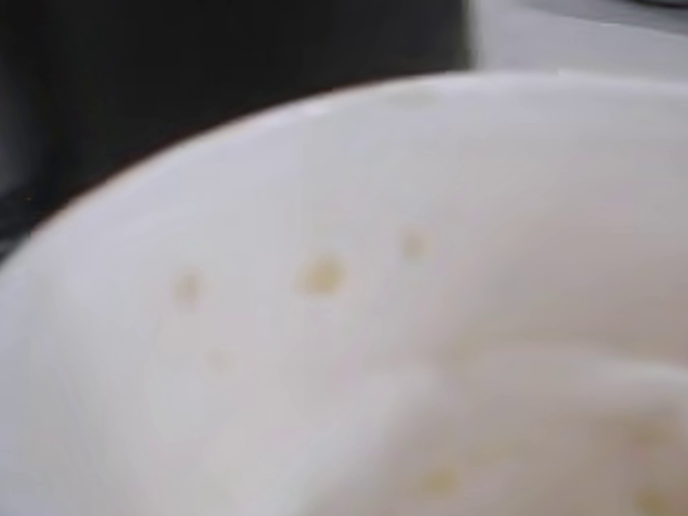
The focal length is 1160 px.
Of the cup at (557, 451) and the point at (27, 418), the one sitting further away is the cup at (557, 451).
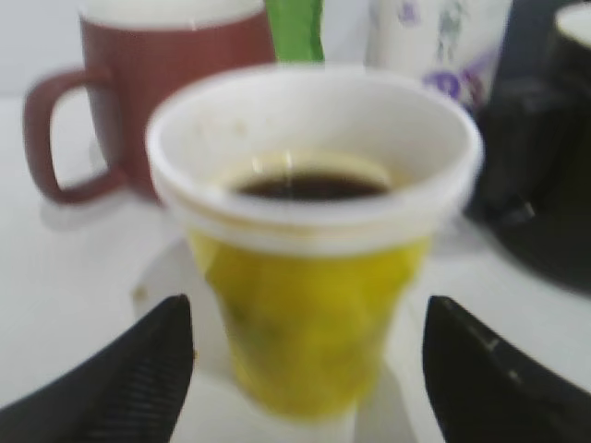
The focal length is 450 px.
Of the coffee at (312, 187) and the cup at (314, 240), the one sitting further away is the coffee.
